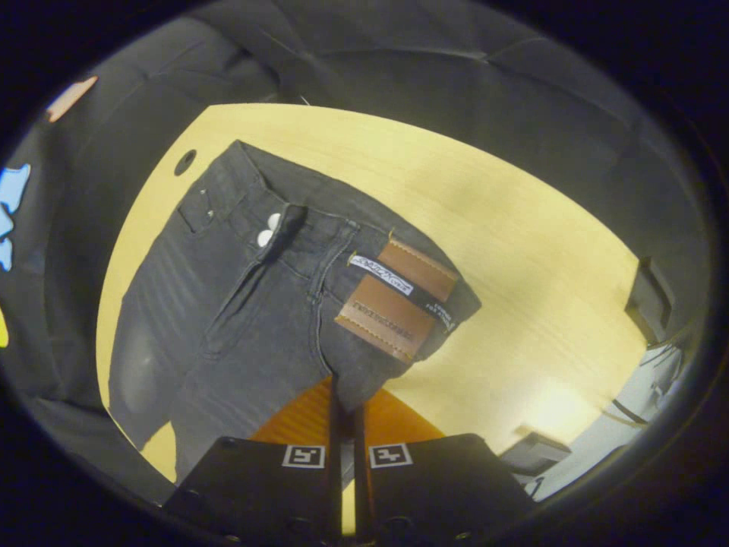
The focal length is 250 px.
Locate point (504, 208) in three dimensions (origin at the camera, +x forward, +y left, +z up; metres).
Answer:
(0.152, -0.103, 0.054)

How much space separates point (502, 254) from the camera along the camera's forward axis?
0.15 metres

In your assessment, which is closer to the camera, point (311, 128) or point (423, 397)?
point (423, 397)

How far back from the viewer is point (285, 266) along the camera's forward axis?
165 millimetres

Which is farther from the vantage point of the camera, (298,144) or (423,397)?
(298,144)

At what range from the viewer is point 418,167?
172mm

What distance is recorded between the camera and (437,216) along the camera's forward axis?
162 millimetres

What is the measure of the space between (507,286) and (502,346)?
4.5 cm

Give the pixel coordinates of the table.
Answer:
(541,266)

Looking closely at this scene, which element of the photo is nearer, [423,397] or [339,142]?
[423,397]

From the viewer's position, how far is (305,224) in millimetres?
164

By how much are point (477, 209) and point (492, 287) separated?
2.49 inches

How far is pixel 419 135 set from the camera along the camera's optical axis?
0.18 m

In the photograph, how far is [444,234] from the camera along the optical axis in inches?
6.25

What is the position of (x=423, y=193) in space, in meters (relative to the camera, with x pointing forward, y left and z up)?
(0.167, -0.044, 0.067)

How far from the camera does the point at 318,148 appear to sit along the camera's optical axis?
197 mm

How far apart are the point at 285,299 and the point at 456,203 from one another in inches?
5.66
